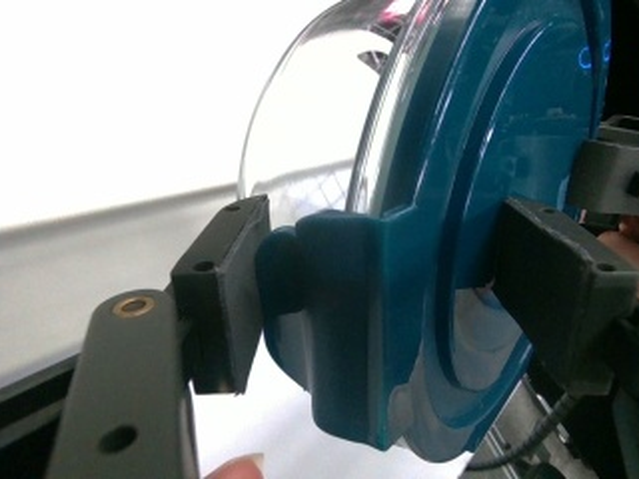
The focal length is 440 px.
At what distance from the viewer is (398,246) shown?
0.079 metres

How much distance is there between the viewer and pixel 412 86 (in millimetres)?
83

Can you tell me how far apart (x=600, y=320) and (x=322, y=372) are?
0.054 m

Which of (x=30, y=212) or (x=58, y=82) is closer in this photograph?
(x=30, y=212)

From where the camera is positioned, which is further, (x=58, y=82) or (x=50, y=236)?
(x=58, y=82)

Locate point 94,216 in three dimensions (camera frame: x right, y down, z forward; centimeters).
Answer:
(-18.0, -1.8, 36.6)

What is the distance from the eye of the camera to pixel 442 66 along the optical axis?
0.081 metres

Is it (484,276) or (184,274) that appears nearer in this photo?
(184,274)

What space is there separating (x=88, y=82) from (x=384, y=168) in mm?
417

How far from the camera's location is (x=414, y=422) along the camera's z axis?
0.327 ft

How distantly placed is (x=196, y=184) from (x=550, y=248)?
392mm

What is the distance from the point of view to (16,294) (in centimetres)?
30.9

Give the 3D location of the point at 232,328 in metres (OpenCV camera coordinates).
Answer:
(-0.015, 0.016, 0.079)

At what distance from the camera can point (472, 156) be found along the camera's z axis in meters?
0.090

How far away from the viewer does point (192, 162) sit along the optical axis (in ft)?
1.464

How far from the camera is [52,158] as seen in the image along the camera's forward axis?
36.8 centimetres

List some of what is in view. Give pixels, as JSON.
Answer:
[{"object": "clear bowl", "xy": [304, 120]}]
